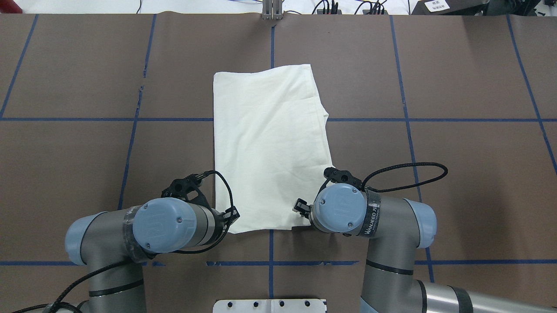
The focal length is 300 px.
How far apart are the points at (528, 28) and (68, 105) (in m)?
1.50
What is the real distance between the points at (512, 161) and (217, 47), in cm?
94.5
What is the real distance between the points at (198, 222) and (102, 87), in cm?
69.7
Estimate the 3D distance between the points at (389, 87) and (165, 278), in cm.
82.7
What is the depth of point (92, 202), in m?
0.80
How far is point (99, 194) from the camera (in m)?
0.82
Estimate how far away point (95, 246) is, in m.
0.44
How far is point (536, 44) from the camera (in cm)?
102.2
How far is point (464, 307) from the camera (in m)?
0.46
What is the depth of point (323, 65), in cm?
97.4
